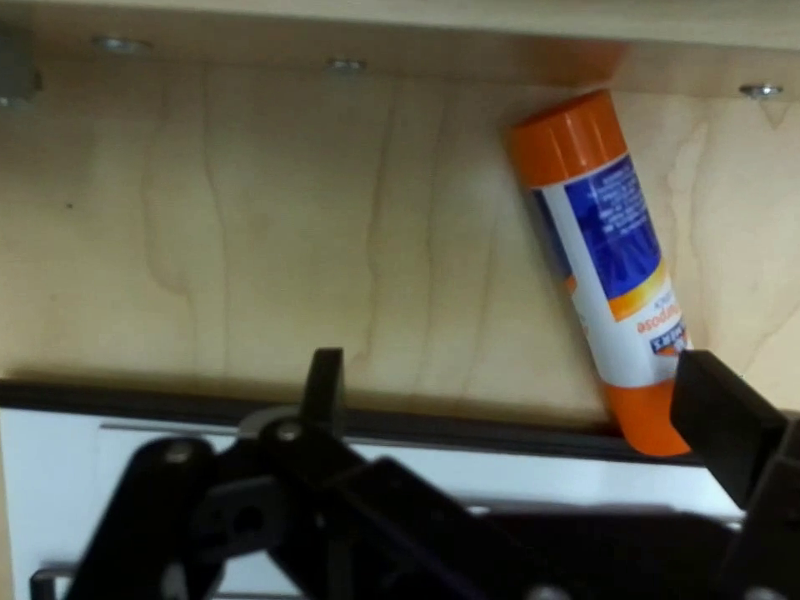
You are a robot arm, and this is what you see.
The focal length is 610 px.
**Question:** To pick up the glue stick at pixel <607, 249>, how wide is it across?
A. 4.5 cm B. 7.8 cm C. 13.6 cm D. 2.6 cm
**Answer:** D.

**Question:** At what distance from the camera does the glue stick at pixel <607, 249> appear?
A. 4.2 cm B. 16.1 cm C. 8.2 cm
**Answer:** B.

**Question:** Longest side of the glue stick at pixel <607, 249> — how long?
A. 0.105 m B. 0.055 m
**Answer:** A.

